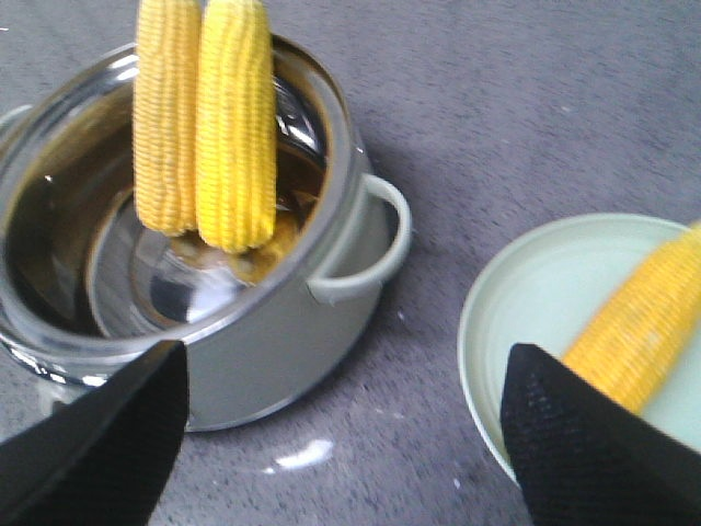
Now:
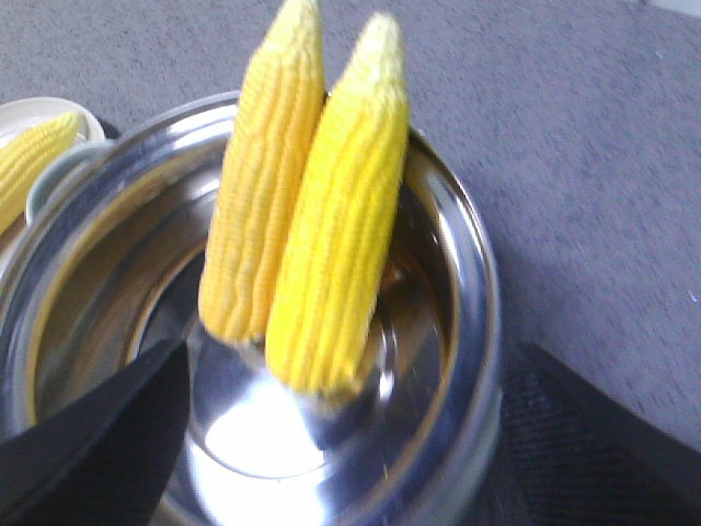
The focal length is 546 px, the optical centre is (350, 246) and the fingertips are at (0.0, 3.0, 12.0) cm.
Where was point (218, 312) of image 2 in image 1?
[154, 204]
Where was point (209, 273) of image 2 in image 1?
[140, 174]
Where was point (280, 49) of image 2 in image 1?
out of view
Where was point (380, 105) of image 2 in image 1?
[242, 7]
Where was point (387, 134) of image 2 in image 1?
[252, 27]
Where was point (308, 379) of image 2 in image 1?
[235, 234]
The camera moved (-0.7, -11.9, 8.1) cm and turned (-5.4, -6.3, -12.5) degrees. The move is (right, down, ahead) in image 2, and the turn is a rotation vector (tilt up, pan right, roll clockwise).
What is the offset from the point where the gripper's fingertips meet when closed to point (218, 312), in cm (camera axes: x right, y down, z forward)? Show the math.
In image 1: (154, 204)
Lens distortion: small
With the camera's turn undone = (154, 204) rotated by (5.4, 6.3, 12.5) degrees = (236, 120)
Parallax in y = 120 − 312 = -192 px
Pixels from centre = 120 − 246 = -126 px
Depth = (focal length × move down − pixels from centre × move ahead) / parallax = (546 × (-11.9) − (-126) × 8.1) / (-192) = (-6497.4 − (-1020.6)) / (-192) = -5476.8 / (-192) = 28.5 cm
Right of the camera = (x − centre x) × depth / focal length = (218 − 350) × 28.5 / 546 = -6.9 cm
Down from the camera = (y − centre y) × depth / focal length = (312 − 246) × 28.5 / 546 = 3.4 cm
From the fingertips = (right, down, depth) − fingertips = (-6.9, 3.4, 28.5) − (0.0, 3.0, 12.0) = (-6.9, 0.4, 16.5) cm
If I closed now, would that point be between the fingertips? no
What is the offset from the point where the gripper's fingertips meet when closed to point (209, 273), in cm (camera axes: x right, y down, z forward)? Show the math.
In image 1: (140, 174)
Lens distortion: small
With the camera's turn undone = (140, 174) rotated by (5.4, 6.3, 12.5) degrees = (228, 87)
Parallax in y = 87 − 273 = -186 px
Pixels from centre = 87 − 246 = -159 px
Depth = (focal length × move down − pixels from centre × move ahead) / parallax = (546 × (-11.9) − (-159) × 8.1) / (-186) = (-6497.4 − (-1287.9)) / (-186) = -5209.5 / (-186) = 28.0 cm
Right of the camera = (x − centre x) × depth / focal length = (209 − 350) × 28.0 / 546 = -7.2 cm
Down from the camera = (y − centre y) × depth / focal length = (273 − 246) × 28.0 / 546 = 1.4 cm
From the fingertips = (right, down, depth) − fingertips = (-7.2, 1.4, 28.0) − (0.0, 3.0, 12.0) = (-7.2, -1.6, 16.0) cm
If I closed now, would that point be between the fingertips? no
